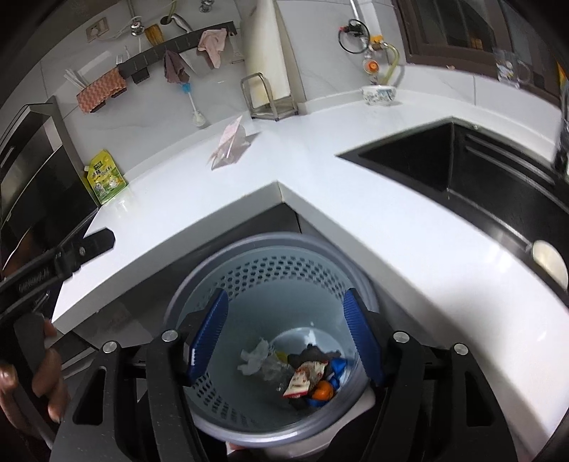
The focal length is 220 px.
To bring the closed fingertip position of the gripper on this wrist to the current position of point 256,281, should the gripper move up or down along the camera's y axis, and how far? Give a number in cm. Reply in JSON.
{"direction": "down", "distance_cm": 2.9}

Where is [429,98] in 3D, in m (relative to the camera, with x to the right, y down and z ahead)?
(0.445, -0.446, 0.454)

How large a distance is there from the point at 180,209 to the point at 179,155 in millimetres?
458

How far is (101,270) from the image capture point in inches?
10.16

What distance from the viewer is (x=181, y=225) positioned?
270 mm

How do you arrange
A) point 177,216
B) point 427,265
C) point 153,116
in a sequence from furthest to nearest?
1. point 153,116
2. point 177,216
3. point 427,265

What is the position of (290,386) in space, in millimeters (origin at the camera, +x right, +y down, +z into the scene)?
(7, 230, 296)

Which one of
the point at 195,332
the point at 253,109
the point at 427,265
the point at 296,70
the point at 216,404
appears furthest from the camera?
the point at 253,109

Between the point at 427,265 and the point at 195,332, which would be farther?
the point at 427,265

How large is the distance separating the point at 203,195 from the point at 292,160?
15.1 cm

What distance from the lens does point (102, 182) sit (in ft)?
1.854

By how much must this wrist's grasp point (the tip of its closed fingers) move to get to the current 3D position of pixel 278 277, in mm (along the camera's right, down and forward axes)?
(-13, 21, 228)

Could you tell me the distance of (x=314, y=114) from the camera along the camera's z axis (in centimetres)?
55.8

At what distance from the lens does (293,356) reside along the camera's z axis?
0.410 m

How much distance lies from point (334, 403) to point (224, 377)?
0.234 metres

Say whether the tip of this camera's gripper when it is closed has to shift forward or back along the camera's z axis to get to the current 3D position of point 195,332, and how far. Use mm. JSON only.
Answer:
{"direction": "back", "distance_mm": 53}

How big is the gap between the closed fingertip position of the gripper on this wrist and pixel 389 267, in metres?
0.083

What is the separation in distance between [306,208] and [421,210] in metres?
0.128

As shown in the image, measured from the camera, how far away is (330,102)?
578 mm

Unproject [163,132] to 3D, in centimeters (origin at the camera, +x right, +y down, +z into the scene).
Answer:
(-44.0, -39.8, 62.5)

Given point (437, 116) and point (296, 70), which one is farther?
point (296, 70)

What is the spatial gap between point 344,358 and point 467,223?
0.342m

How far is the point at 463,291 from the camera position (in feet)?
0.373

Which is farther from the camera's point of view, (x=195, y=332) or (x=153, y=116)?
(x=153, y=116)

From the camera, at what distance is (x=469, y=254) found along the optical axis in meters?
0.131

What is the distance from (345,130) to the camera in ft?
1.277

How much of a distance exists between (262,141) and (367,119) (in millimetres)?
252
